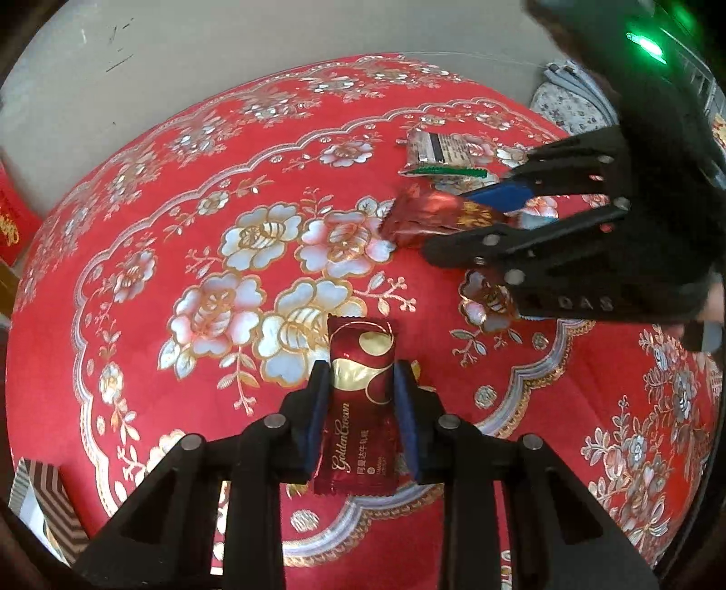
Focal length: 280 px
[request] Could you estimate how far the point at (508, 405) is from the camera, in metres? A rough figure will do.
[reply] Looks like 0.12 m.
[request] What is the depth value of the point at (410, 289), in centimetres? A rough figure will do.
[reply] The camera is 15 cm from the point at (410, 289).
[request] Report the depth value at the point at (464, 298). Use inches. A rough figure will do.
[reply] Estimated at 6 in.
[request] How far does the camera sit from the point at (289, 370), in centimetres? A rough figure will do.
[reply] Maybe 13 cm.
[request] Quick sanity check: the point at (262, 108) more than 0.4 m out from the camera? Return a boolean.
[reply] False
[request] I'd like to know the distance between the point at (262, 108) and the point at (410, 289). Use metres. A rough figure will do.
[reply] Close to 0.31 m.
